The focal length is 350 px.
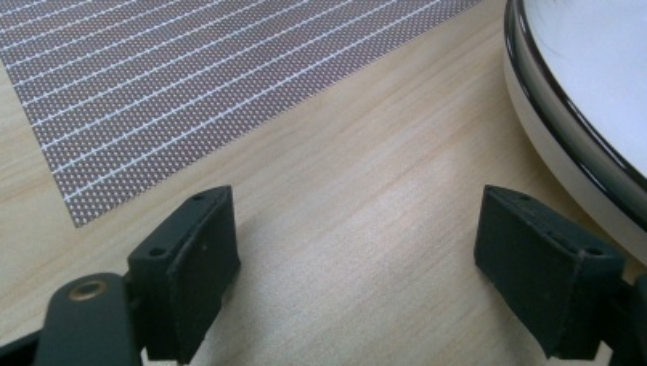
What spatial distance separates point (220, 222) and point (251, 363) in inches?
1.56

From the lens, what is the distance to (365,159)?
0.401 feet

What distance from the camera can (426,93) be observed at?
13.8 centimetres

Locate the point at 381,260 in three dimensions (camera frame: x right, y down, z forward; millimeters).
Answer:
(17, 23, 104)

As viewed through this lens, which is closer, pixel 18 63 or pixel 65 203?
pixel 65 203

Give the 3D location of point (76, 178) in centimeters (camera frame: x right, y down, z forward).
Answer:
(-8.4, -0.1, 11.7)

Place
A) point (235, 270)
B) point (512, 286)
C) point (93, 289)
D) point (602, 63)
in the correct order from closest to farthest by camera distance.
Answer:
1. point (93, 289)
2. point (512, 286)
3. point (235, 270)
4. point (602, 63)

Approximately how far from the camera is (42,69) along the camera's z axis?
144mm

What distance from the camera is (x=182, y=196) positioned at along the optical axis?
0.114 meters

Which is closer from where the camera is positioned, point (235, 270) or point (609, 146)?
point (609, 146)

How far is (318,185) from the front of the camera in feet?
0.383

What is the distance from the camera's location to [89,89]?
0.138 m

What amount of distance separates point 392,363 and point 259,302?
0.039m

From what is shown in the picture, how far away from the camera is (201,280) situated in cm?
7.1

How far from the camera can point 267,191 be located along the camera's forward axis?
11.5cm

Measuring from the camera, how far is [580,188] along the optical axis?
0.087 metres

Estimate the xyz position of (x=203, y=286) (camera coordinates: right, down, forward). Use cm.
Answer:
(-2.5, 2.2, 7.2)

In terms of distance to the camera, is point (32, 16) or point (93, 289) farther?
point (32, 16)

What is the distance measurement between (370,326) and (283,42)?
12.0cm

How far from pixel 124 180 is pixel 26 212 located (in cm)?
3.1

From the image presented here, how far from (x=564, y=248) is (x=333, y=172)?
71mm

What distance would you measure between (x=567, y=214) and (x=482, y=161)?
0.031 m

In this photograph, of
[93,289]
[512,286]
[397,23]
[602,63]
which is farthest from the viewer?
[397,23]
